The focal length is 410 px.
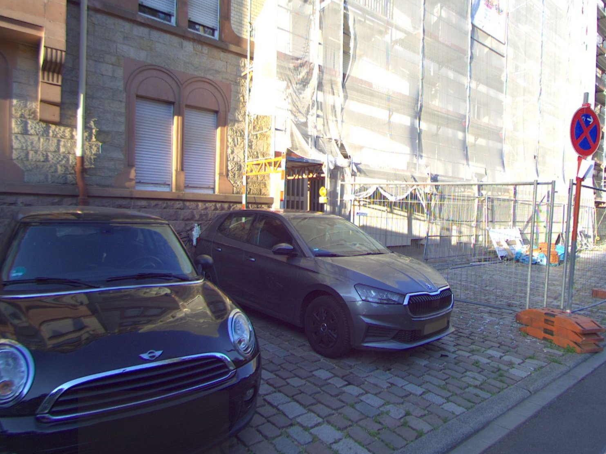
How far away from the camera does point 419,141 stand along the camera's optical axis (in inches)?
441

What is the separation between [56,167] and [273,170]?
12.7ft

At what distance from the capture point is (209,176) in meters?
9.30

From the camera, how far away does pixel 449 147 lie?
14625mm

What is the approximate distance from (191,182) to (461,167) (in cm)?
1056

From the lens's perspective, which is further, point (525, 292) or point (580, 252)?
point (580, 252)

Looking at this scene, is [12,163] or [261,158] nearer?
[12,163]

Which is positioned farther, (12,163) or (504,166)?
(504,166)

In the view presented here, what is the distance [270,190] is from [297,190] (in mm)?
1503

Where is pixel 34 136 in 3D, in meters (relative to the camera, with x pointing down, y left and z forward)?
(-1.48, 4.57, 7.04)

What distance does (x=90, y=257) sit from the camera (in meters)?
4.52

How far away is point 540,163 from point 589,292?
999 cm

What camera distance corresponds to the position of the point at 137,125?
8.28 meters

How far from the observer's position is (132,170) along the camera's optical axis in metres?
8.08

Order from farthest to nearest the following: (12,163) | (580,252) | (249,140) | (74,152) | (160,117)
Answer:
(580,252), (249,140), (160,117), (74,152), (12,163)

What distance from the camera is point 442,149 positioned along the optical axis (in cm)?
1436

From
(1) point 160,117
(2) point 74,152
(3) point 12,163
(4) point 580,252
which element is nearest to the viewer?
(3) point 12,163

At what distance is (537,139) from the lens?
16106 mm

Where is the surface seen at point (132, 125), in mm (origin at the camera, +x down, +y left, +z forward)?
(-1936, 3357, 8082)

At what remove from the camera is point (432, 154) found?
14.0 meters

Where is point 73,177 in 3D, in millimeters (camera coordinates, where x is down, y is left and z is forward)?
(-855, 4124, 7412)

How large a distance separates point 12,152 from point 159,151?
2521mm

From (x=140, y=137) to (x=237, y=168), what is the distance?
2176 mm
